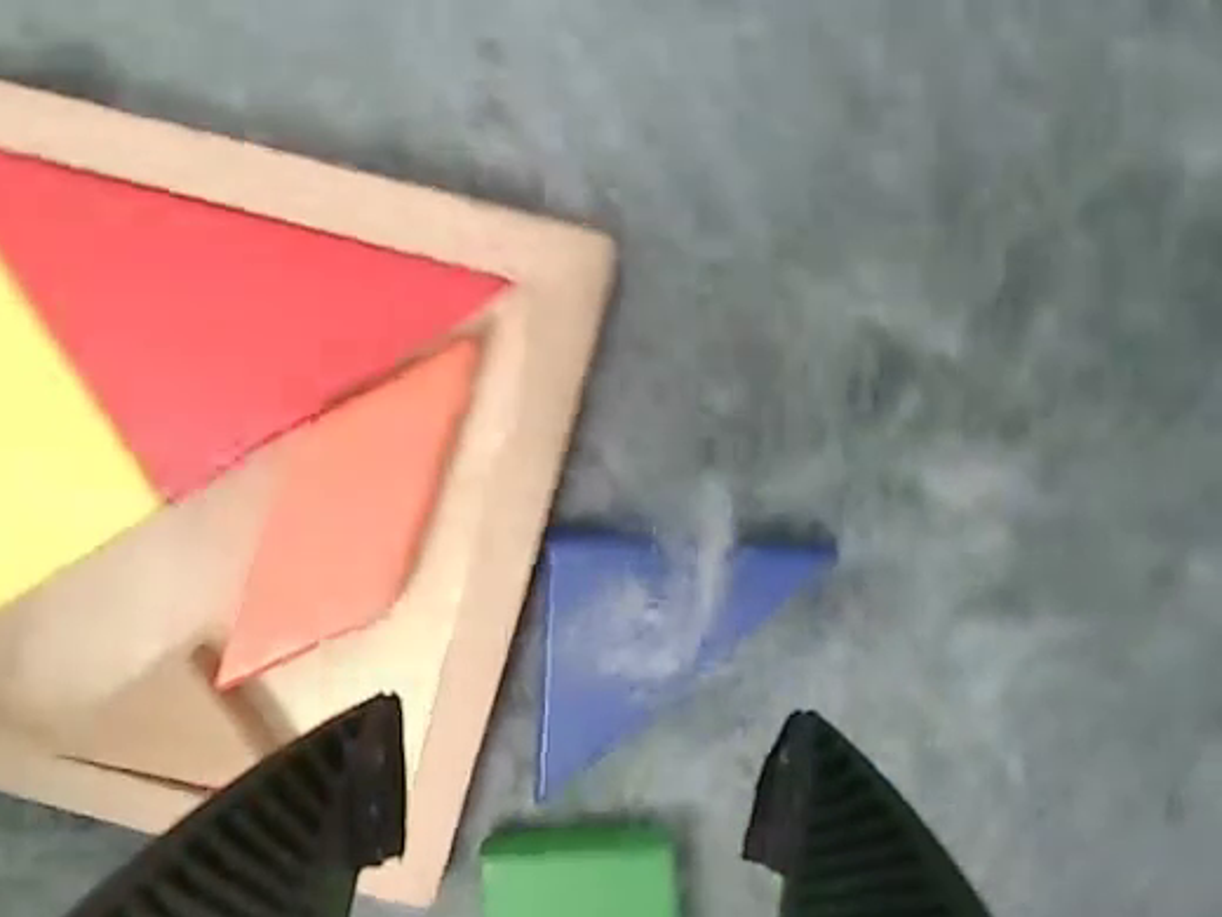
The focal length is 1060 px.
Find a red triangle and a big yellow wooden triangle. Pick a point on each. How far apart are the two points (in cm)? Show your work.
Red triangle: pixel (217, 323), depth ≈ 17.2 cm
Big yellow wooden triangle: pixel (8, 480), depth ≈ 18.4 cm
Gap across the image ≈ 4.6 cm
Depth gap = 18.4 − 17.2 = 1.2 cm
Straight-line distance = √(gap across the image² + depth gap²) = √(4.6² + 1.2²) = 4.8 cm
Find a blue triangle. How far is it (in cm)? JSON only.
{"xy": [635, 628], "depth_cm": 18.7}
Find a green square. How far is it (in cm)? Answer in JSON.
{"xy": [581, 899], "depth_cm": 20.0}
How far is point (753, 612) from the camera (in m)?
0.19
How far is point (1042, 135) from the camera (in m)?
0.16
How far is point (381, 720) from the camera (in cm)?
12.3
